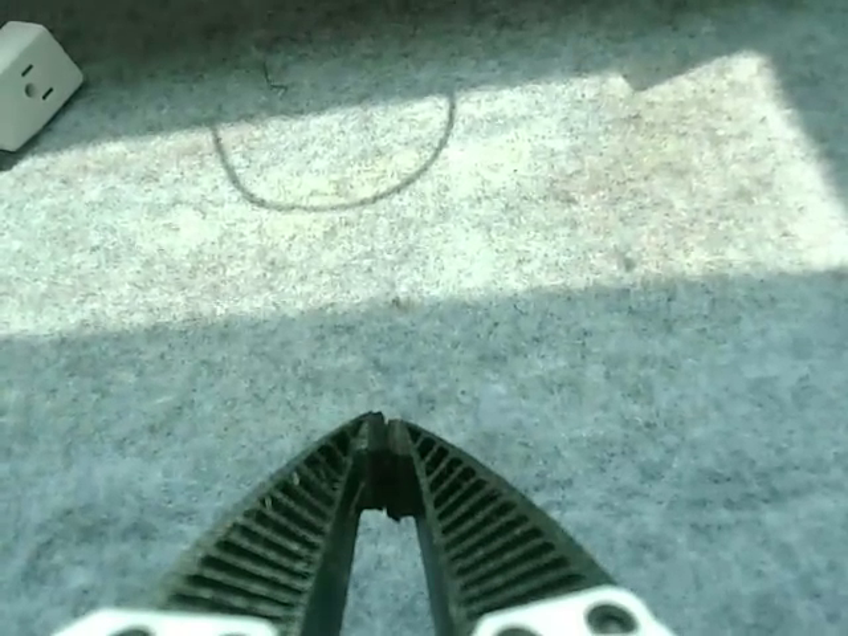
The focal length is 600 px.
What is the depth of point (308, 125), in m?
0.241
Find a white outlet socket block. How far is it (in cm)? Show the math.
Position in the image: (40, 78)
Edges: (41, 25), (41, 129)
Size in pixels = 129 − 25 = 104 px
Actual size ≈ 4.2 cm
Depth = focal length × actual size ÷ size in pixels = 600 × 4.2 ÷ 104 = 24.2 cm
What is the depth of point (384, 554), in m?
0.155
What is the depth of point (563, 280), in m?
0.191
